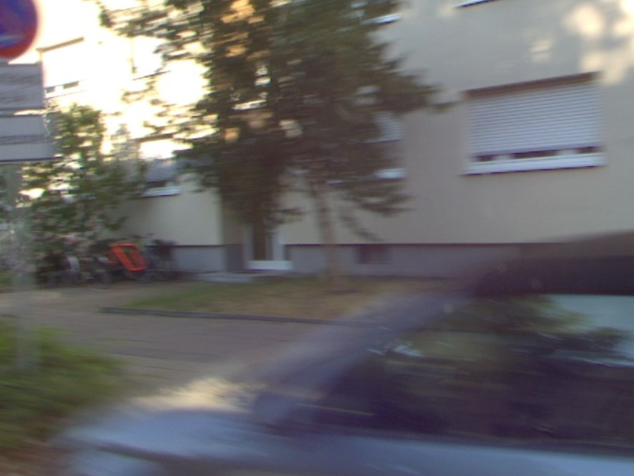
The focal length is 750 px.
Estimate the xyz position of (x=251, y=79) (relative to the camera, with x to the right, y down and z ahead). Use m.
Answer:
(-0.94, -2.29, 11.54)

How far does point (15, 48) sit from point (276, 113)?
535 cm

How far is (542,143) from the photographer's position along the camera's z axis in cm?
1179

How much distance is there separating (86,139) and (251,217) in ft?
21.3

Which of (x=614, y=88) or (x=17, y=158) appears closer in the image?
(x=17, y=158)

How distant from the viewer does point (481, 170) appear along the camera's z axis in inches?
501

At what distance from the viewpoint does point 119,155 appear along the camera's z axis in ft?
64.5

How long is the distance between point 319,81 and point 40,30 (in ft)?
16.2

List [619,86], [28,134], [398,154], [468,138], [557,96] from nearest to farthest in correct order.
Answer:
[28,134] → [619,86] → [557,96] → [468,138] → [398,154]

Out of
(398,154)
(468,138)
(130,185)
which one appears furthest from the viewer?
(130,185)

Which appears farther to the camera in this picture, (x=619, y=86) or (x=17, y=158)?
(x=619, y=86)

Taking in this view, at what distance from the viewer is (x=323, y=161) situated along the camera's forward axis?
10866mm

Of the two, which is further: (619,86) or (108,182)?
(108,182)

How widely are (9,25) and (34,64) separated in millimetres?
424

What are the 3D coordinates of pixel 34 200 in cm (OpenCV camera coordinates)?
(-630, -83, 1816)

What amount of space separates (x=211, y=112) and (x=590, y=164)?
222 inches

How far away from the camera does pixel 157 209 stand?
18700 mm

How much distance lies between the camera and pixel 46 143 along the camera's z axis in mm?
5563

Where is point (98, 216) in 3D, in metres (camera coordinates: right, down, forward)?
(-5.12, -0.48, 18.88)

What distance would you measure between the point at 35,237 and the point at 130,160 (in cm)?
319

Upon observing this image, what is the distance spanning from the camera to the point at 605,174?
35.8 feet

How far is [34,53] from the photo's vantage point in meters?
5.63

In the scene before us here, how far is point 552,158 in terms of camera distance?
1178cm
